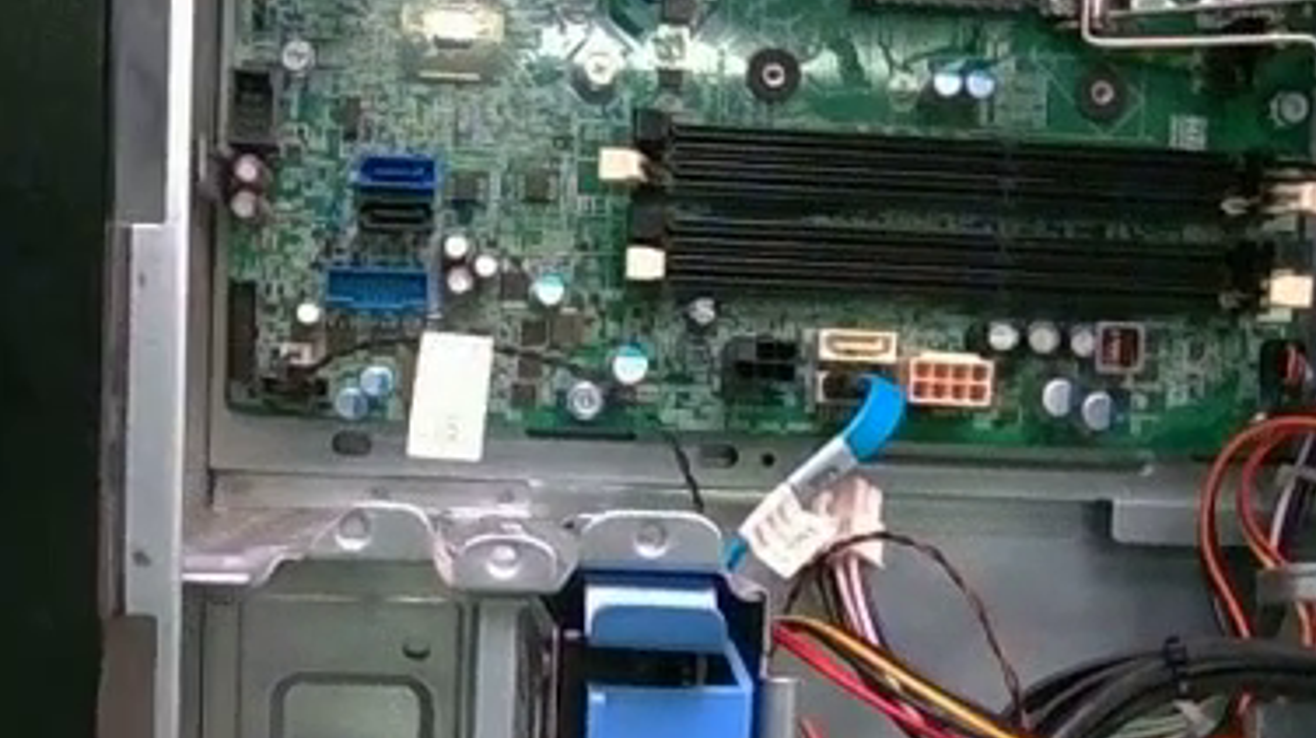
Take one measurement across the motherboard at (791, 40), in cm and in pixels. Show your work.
Real size ≈ 24.8 cm
Opposite edges: (229, 24), (1314, 55)
Size in pixels = √((1314 − 229)² + (55 − 24)²) = 1085 px
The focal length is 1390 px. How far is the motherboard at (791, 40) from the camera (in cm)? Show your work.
Distance = focal length × real size / size in pixels = 1390 × 24.8 / 1085 = 31.8 cm
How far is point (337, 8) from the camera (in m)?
0.310
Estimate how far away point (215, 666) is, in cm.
33.0
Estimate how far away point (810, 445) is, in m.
0.328
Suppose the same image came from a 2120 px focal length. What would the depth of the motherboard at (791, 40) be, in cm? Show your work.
Distance = focal length × real size / size in pixels = 2120 × 24.8 / 1085 = 48.5 cm
